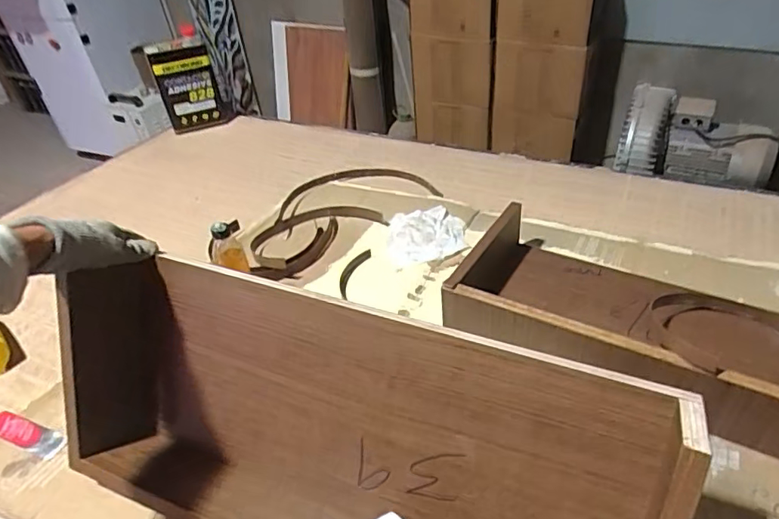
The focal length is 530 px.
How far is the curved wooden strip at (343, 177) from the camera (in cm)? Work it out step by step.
Edge pixels: (276, 219), (442, 193)
Actual size ≈ 41.9 cm
Size in the image = sqrt((442 - 276)^2 + (219 - 193)^2) = 168 px
Depth = focal length * actual size / size in the image = 530 * 41.9 / 168 = 132.2 cm
